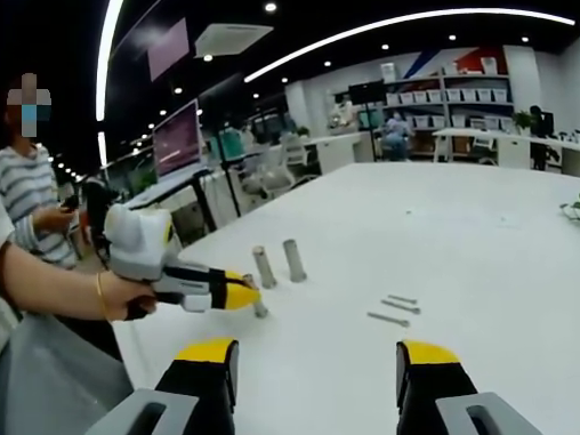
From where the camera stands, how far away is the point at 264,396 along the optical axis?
187 millimetres

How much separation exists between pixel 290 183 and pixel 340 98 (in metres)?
3.936

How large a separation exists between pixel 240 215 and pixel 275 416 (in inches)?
82.30

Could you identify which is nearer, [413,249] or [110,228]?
[110,228]

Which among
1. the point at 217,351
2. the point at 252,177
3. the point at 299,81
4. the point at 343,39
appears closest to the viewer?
the point at 217,351

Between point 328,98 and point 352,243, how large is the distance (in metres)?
5.996

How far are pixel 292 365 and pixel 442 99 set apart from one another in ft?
17.818

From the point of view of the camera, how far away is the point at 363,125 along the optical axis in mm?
4006

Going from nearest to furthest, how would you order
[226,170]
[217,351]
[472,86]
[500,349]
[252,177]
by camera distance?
[217,351], [500,349], [226,170], [252,177], [472,86]

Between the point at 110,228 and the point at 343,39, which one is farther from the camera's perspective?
the point at 343,39

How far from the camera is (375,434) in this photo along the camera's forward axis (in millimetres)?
125

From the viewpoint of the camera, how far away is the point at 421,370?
68mm

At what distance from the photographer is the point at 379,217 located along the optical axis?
517 millimetres

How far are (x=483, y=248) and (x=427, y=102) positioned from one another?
5232mm

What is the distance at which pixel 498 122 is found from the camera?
3.148m

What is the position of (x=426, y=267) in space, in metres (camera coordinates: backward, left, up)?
(-0.310, -0.200, -0.072)

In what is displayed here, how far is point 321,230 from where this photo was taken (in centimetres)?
52.7

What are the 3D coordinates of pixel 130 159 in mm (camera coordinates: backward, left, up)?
(-4540, 3639, 1385)

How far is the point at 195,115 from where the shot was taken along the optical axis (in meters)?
0.721

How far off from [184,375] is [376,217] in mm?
512

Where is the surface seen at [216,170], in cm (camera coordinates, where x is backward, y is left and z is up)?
(-236.6, 75.3, 48.3)

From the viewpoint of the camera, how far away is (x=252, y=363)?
0.761 feet
